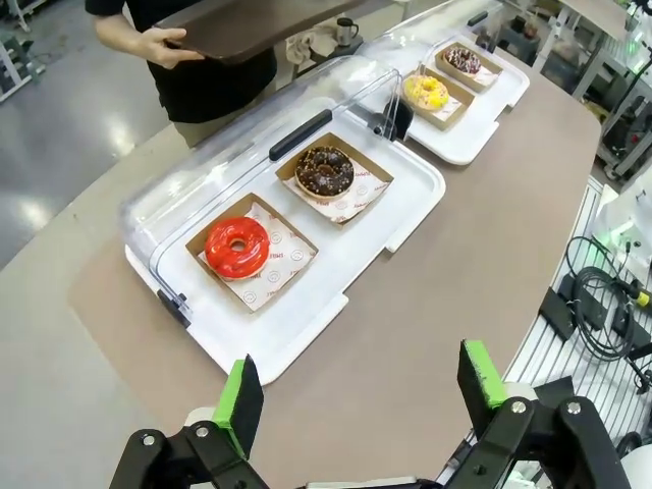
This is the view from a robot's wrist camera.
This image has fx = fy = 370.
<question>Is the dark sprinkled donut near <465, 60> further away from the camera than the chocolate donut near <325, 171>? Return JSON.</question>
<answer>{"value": true}</answer>
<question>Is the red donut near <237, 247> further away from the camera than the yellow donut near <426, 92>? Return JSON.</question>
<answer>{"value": false}</answer>
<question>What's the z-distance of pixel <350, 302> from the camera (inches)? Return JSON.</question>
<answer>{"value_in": 20.3}</answer>
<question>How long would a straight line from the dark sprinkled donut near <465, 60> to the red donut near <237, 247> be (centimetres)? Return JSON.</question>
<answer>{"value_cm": 67.7}</answer>
